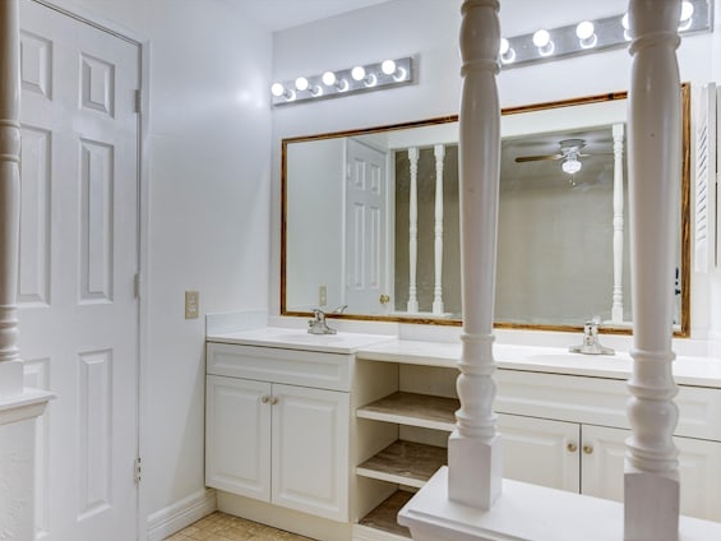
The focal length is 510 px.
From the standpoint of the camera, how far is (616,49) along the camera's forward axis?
2.12 metres

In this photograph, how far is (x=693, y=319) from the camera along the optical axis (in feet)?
6.53

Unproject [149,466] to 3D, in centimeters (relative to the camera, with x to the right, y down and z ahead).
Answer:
(-92, 85, 220)

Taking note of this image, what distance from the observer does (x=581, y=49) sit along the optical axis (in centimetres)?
218

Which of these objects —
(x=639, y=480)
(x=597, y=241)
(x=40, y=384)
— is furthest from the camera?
(x=597, y=241)

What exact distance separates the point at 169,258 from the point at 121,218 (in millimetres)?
288

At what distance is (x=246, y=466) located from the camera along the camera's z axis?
7.74ft

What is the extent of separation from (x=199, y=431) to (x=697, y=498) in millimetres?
2018

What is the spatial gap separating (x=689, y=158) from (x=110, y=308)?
2.36 meters

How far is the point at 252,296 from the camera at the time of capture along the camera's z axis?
110 inches

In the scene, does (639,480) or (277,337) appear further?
(277,337)

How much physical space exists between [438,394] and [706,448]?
110 cm

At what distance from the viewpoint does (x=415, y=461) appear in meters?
2.27

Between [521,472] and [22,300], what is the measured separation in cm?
186

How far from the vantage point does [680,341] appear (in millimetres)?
2000

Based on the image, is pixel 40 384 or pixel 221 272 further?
pixel 221 272

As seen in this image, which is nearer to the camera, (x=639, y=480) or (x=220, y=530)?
(x=639, y=480)

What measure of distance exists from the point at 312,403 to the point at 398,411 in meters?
0.38

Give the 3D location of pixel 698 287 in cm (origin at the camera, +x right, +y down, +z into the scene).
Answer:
(130, 7, 199)

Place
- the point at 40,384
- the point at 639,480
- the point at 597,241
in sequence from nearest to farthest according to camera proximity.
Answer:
the point at 639,480, the point at 40,384, the point at 597,241

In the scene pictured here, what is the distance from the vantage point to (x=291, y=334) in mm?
2655

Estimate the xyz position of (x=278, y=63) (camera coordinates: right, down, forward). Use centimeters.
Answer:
(-47, -120, 292)

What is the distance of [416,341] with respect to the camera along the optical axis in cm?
249
